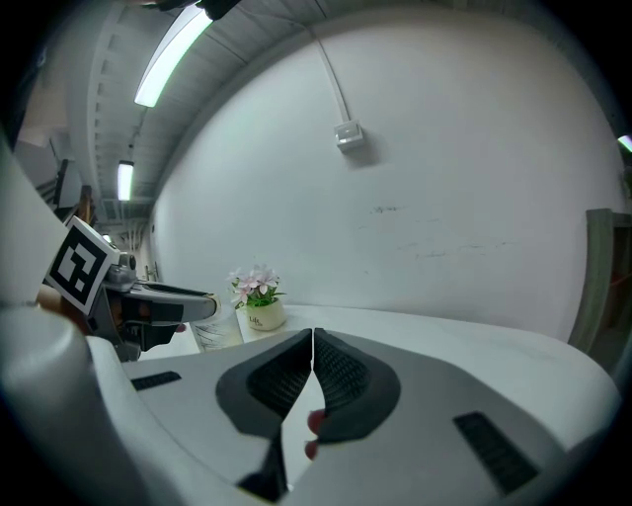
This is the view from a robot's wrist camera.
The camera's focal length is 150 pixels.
larger camera distance the spot at column 306, row 215 or the small pale pot @ column 265, row 315: spot at column 306, row 215
the spot at column 391, row 235 / the small pale pot @ column 265, row 315 distance (centimeters): 42.4
the spot at column 260, row 162/the spot at column 272, row 285 farther from lens: spot at column 260, row 162
distance camera to the spot at column 391, row 235 (centimeters): 39.9
